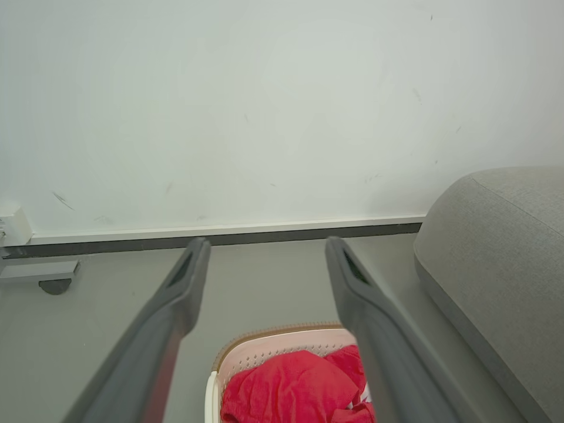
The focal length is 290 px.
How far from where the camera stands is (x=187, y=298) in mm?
79

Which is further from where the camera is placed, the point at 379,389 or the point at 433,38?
the point at 433,38

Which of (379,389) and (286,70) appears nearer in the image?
(379,389)

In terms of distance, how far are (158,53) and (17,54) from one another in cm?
27.3

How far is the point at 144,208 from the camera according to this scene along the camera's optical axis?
0.75m

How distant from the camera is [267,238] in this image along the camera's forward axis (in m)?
0.88

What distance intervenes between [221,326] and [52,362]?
34.0 centimetres

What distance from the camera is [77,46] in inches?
21.10

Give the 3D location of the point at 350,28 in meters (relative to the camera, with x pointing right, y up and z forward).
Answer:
(0.148, 0.396, 0.637)

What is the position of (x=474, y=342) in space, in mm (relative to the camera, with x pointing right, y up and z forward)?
(384, -263, 573)

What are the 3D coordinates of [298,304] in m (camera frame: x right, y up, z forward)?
(0.042, -0.228, 0.696)

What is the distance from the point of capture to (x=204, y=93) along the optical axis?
0.64 m

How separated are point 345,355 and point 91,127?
704 millimetres

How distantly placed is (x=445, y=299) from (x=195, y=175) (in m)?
0.65

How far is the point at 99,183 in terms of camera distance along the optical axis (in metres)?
0.68

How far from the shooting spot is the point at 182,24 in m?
0.56

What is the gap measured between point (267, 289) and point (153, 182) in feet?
1.32

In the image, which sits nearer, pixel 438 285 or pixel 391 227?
pixel 438 285

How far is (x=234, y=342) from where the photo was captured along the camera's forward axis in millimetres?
423

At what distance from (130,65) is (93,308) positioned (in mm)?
547

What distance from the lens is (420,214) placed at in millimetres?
970

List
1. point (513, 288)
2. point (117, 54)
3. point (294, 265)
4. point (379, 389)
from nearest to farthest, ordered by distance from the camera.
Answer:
point (379, 389)
point (513, 288)
point (117, 54)
point (294, 265)

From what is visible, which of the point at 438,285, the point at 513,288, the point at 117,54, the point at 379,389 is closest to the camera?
the point at 379,389
